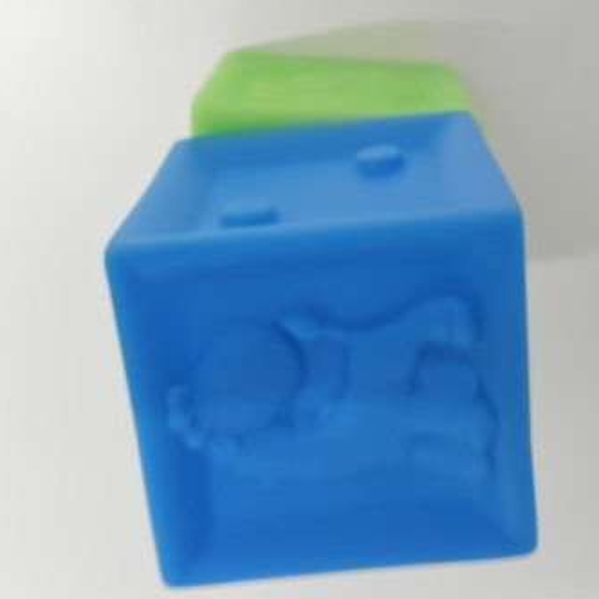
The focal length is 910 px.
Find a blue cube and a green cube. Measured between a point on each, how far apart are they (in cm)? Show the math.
Blue cube: pixel (318, 280), depth ≈ 12.1 cm
Green cube: pixel (258, 91), depth ≈ 18.0 cm
Gap in the image plane ≈ 3.3 cm
Depth gap = 18.0 - 12.1 = 5.9 cm
Straight-line distance = √(gap in the image plane² + depth gap²) = √(3.3² + 5.9²) = 6.8 cm
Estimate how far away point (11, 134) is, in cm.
21.8
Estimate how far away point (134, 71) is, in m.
0.214
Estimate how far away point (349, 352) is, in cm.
12.4
